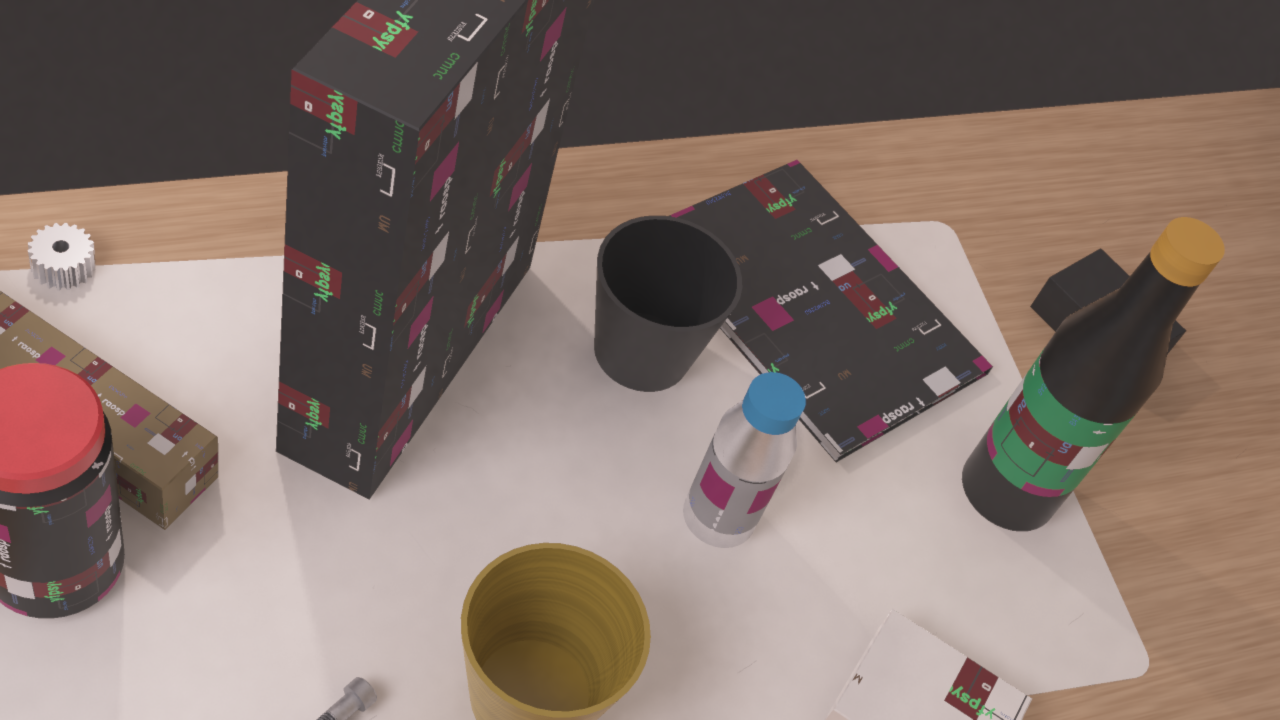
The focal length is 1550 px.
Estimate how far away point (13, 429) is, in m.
0.673
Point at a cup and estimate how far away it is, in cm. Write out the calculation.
Pixel: (662, 291)
Opposite edges: (665, 388), (671, 217)
Apparent size = sqrt((671 - 665)^2 + (388 - 217)^2) = 171 px
Real size ≈ 10.0 cm
Depth = focal length * real size / apparent size = 1550 * 10.0 / 171 = 90.6 cm
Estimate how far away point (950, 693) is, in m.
0.815
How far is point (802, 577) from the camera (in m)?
0.868
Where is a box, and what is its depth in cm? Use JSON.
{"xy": [410, 211], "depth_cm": 65.7}
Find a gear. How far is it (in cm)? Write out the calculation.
Pixel: (61, 256)
Opposite edges: (29, 256), (94, 256)
Apparent size = 94 - 29 = 65 px
Real size ≈ 3.5 cm
Depth = focal length * real size / apparent size = 1550 * 3.5 / 65 = 83.5 cm
